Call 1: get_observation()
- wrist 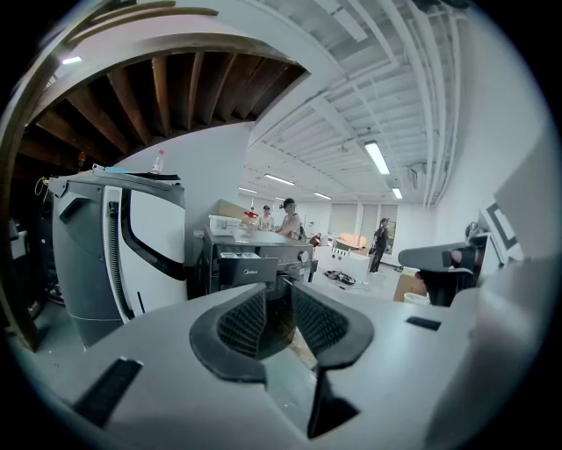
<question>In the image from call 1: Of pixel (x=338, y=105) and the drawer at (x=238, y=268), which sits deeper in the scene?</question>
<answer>Pixel (x=338, y=105)</answer>
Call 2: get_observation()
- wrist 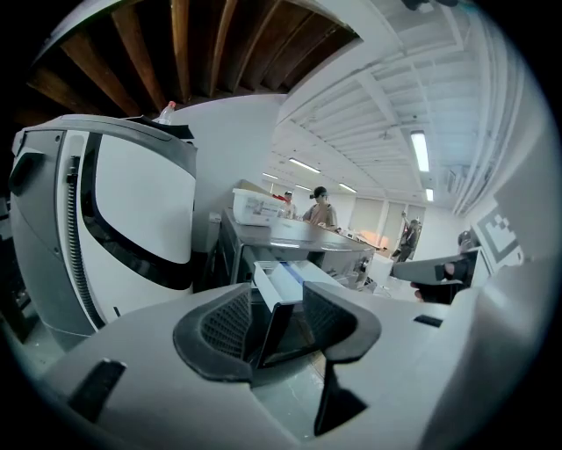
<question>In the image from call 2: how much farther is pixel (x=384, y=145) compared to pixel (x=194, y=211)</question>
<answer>26.7 inches</answer>
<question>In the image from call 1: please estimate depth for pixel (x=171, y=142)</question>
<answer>46.8 inches</answer>
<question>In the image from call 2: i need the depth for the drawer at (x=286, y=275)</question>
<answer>10.6 inches</answer>
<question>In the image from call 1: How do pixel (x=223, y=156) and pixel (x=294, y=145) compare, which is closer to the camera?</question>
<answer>Pixel (x=223, y=156)</answer>
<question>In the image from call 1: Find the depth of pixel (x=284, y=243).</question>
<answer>27.9 inches</answer>
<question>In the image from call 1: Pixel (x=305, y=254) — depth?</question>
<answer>28.9 inches</answer>
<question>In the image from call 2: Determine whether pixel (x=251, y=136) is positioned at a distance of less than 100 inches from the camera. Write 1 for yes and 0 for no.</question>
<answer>1</answer>
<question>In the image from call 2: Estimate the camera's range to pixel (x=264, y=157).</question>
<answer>64.3 inches</answer>
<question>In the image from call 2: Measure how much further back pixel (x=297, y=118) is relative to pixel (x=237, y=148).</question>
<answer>26.6 inches</answer>
